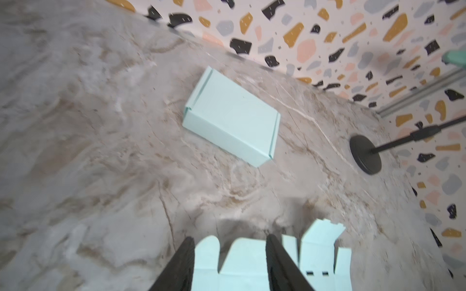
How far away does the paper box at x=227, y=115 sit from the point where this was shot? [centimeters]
26.0 cm
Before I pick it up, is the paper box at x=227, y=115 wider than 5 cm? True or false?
True
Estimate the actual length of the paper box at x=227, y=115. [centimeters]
15.8 cm
